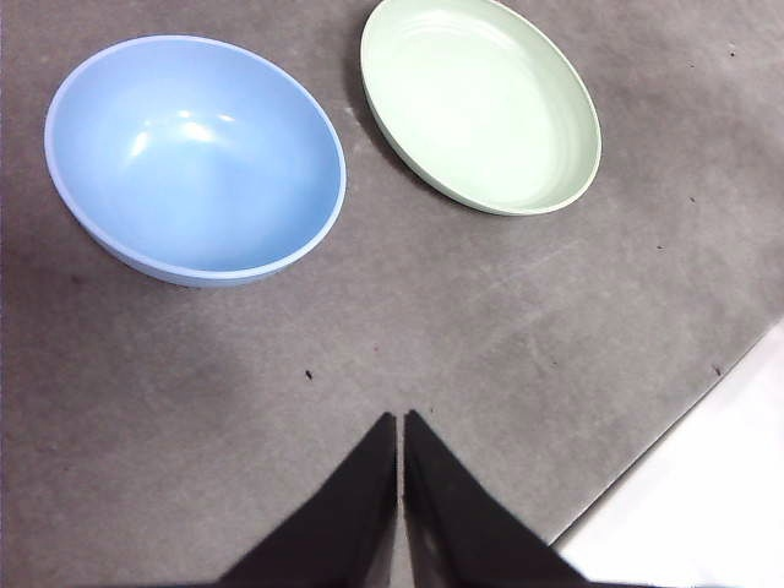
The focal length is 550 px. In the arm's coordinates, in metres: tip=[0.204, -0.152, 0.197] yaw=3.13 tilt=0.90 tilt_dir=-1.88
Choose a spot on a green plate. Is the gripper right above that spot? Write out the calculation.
Green plate: pixel (480, 102)
Going straight down, the gripper lands at: (277, 519)
Gap right in the image: about 0.123 m
Gap up in the image: about 0.306 m
Image right, in the arm's axes = (cos(yaw), sin(yaw)) = (cos(3.13), sin(3.13)) = (-1.000, 0.012)
Image up, in the arm's axes = (-sin(yaw), cos(yaw)) = (-0.012, -1.000)
Move = gap right * image right + gap up * image up = 0.123 * (-1.000, 0.012) + 0.306 * (-0.012, -1.000) = (-0.127, -0.305) m
Target = tip + move = (0.204, -0.152) + (-0.127, -0.305) = (0.077, -0.457) m
Length of the move = sqrt((-0.127)^2 + (-0.305)^2) = 0.330 m
Lined up (within 0.02 m)? 0.330 >= 0.02, so no
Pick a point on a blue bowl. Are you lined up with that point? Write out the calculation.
Blue bowl: pixel (197, 154)
Going straight down, the gripper lands at: (277, 519)
Gap right in the image: about -0.068 m
Gap up in the image: about 0.186 m
Image right, in the arm's axes = (cos(yaw), sin(yaw)) = (cos(3.13), sin(3.13)) = (-1.000, 0.012)
Image up, in the arm's axes = (-sin(yaw), cos(yaw)) = (-0.012, -1.000)
Move = gap right * image right + gap up * image up = -0.068 * (-1.000, 0.012) + 0.186 * (-0.012, -1.000) = (0.066, -0.187) m
Target = tip + move = (0.204, -0.152) + (0.066, -0.187) = (0.270, -0.339) m
Length of the move = sqrt(0.066^2 + (-0.187)^2) = 0.198 m
Lined up (within 0.02 m)? 0.198 >= 0.02, so no
